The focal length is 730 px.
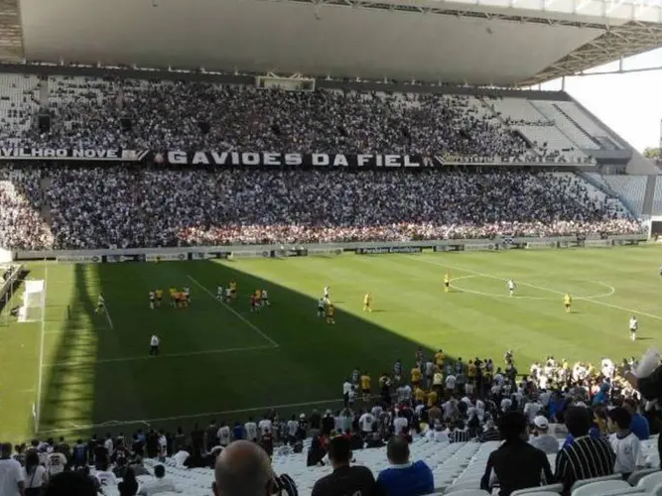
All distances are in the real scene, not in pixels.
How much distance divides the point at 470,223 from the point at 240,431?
51.7 metres

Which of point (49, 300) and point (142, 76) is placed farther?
point (142, 76)

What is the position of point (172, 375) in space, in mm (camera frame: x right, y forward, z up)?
(-5381, 24932, -4323)

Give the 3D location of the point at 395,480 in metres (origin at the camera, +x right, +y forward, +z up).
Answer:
(0.50, 5.71, -1.81)

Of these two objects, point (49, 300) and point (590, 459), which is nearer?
point (590, 459)

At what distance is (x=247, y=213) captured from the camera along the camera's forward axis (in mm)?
61784

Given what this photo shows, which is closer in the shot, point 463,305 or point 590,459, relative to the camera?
point 590,459

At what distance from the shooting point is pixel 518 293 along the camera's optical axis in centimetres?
3992

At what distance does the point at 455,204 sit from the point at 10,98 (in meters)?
41.4

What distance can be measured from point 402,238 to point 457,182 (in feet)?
45.6

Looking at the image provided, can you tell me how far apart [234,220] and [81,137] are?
1552 centimetres

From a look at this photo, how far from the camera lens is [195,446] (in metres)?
16.0

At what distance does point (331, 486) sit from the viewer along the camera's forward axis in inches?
199

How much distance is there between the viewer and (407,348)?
28408 millimetres

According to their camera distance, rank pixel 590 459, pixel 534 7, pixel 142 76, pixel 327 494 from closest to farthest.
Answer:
pixel 327 494 < pixel 590 459 < pixel 534 7 < pixel 142 76

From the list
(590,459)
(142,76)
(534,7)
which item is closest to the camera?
(590,459)

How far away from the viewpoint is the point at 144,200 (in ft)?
198

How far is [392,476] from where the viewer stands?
5.72 meters

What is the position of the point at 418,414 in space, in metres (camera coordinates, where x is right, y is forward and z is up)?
(2.27, 19.08, -4.32)

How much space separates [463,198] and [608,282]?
1085 inches

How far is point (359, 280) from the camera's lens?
4468 centimetres

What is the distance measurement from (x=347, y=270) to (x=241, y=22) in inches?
1000

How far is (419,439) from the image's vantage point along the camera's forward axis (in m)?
16.7
